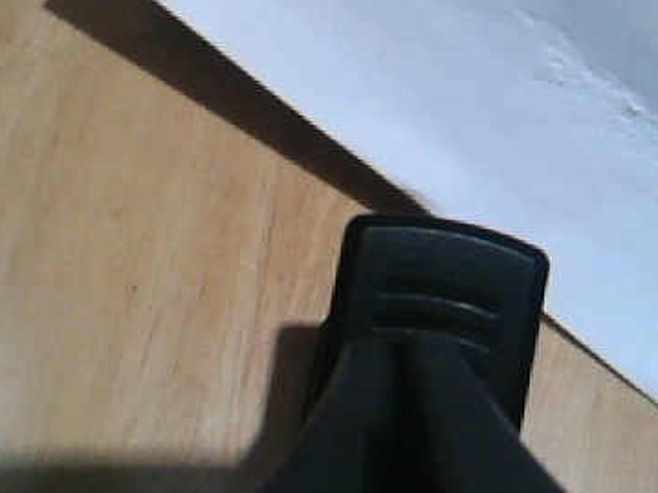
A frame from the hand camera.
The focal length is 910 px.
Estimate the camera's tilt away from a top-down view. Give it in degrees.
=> ~18 deg
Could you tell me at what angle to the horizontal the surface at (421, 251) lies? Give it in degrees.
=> ~8 deg
